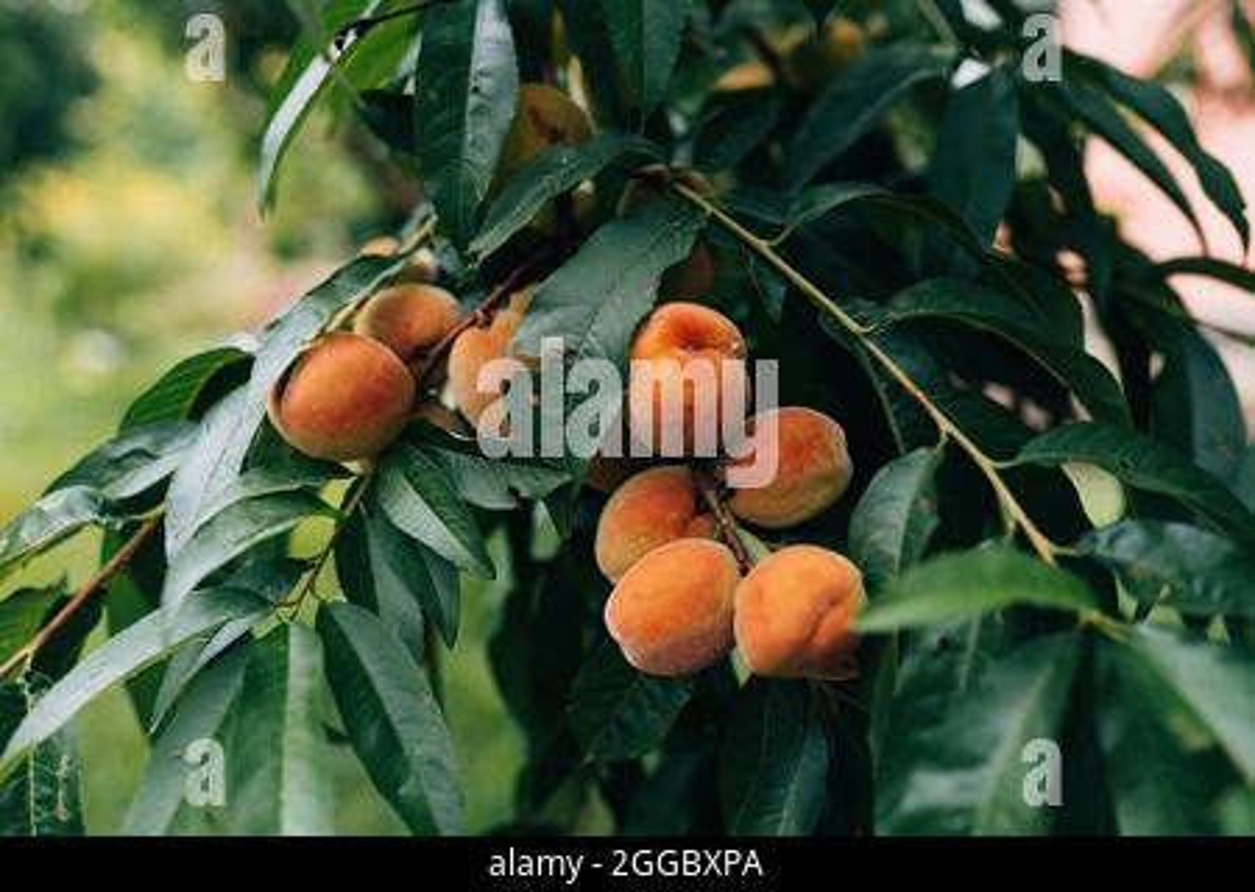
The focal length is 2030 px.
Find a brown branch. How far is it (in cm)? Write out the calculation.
Location: (475, 319)
Edge pixels: (416, 380), (548, 255)
Apparent size = sqrt((548 - 416)^2 + (380 - 255)^2) = 182 px
Real size ≈ 8.3 cm
Depth = focal length * real size / apparent size = 2030 * 8.3 / 182 = 92.6 cm
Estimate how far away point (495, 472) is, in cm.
86.7
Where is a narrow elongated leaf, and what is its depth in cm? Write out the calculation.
Location: (1016, 333)
Edge pixels: (916, 285), (1128, 411)
Apparent size = sqrt((1128 - 916)^2 + (411 - 285)^2) = 247 px
Real size ≈ 10.5 cm
Depth = focal length * real size / apparent size = 2030 * 10.5 / 247 = 86.3 cm
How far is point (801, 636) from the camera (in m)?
0.782
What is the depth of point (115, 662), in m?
0.796
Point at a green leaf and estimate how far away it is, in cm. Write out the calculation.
Location: (255, 394)
Edge pixels: (165, 544), (361, 257)
Apparent size = sqrt((361 - 165)^2 + (544 - 257)^2) = 348 px
Real size ≈ 14.7 cm
Depth = focal length * real size / apparent size = 2030 * 14.7 / 348 = 85.8 cm
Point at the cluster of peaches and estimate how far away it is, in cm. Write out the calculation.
Location: (706, 536)
Edge pixels: (681, 305), (757, 673)
Apparent size = sqrt((757 - 681)^2 + (673 - 305)^2) = 376 px
Real size ≈ 15.4 cm
Depth = focal length * real size / apparent size = 2030 * 15.4 / 376 = 83.1 cm
